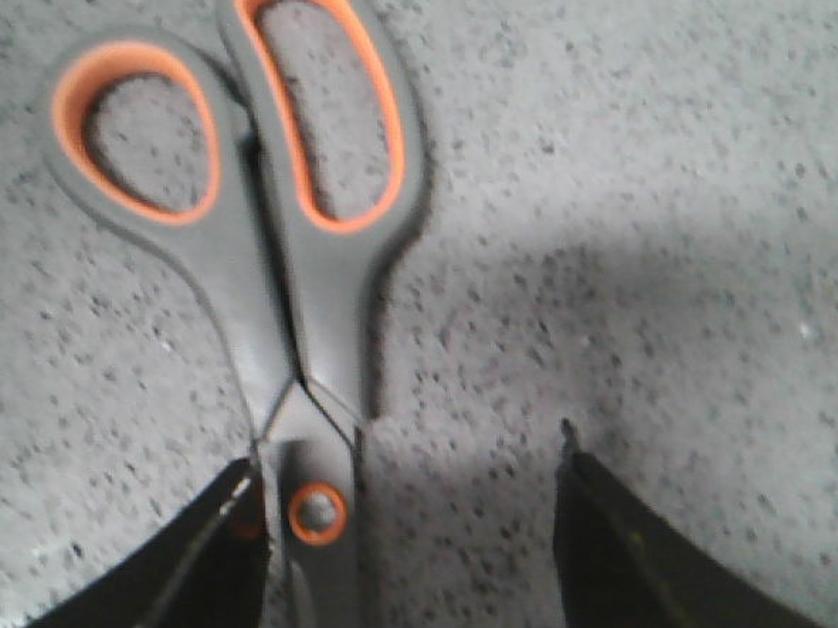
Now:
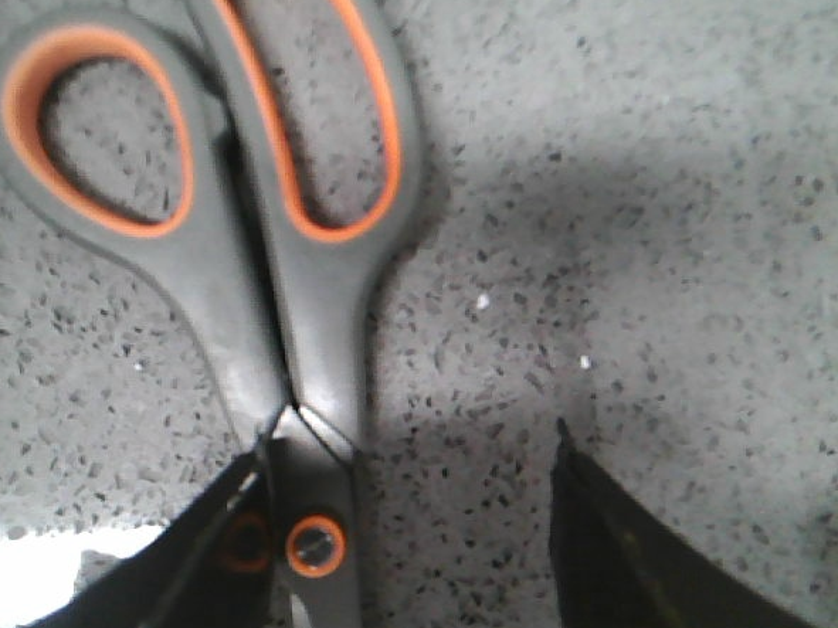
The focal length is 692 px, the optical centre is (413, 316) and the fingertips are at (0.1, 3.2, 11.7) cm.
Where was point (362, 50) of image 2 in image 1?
[367, 57]
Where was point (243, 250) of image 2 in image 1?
[260, 239]
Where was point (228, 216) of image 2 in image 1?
[248, 208]
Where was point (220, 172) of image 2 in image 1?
[242, 169]
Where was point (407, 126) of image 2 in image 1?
[409, 124]
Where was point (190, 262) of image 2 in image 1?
[213, 248]
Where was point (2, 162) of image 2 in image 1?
[50, 157]
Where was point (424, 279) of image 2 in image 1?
[429, 263]
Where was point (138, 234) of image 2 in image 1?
[167, 221]
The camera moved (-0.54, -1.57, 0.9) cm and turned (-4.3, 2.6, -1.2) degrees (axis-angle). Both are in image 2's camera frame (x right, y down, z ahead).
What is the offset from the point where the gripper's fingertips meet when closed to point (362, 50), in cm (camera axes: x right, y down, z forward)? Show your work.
Match in image 1: (367, 57)
Lens distortion: small
With the camera's turn undone = (367, 57) rotated by (4.3, -2.6, 1.2) degrees = (340, -7)
Disparity in y = -7 − 50 = -57 px
Pixels from centre = -7 − 316 = -323 px
Depth = (focal length × move down − pixels from centre × move ahead) ÷ disparity = (692 × (-1.57) − (-323) × 0.9) ÷ (-57) = (-1086.44 − (-290.7)) ÷ (-57) = -795.74 ÷ (-57) = 14.0 cm
Right of the camera = (x − centre x) × depth ÷ focal length = (362 − 413) × 14.0 ÷ 692 = -1.0 cm
Down from the camera = (y − centre y) × depth ÷ focal length = (50 − 316) × 14.0 ÷ 692 = -5.4 cm
Offset = (right, down, depth) − fingertips = (-1.0, -5.4, 14.0) − (0.1, 3.2, 11.7) = (-1.1, -8.6, 2.3) cm
Is that point where the fingertips would close? no
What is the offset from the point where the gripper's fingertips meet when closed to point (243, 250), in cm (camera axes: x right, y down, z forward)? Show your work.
Match in image 1: (260, 239)
Lens distortion: small
With the camera's turn undone = (260, 239) rotated by (4.3, -2.6, 1.2) degrees = (227, 181)
Disparity in y = 181 − 250 = -69 px
Pixels from centre = 181 − 316 = -135 px
Depth = (focal length × move down − pixels from centre × move ahead) ÷ disparity = (692 × (-1.57) − (-135) × 0.9) ÷ (-69) = (-1086.44 − (-121.5)) ÷ (-69) = -964.94 ÷ (-69) = 14.0 cm
Right of the camera = (x − centre x) × depth ÷ focal length = (243 − 413) × 14.0 ÷ 692 = -3.4 cm
Down from the camera = (y − centre y) × depth ÷ focal length = (250 − 316) × 14.0 ÷ 692 = -1.3 cm
Offset = (right, down, depth) − fingertips = (-3.4, -1.3, 14.0) − (0.1, 3.2, 11.7) = (-3.5, -4.5, 2.3) cm
Is that point where the fingertips would close? no
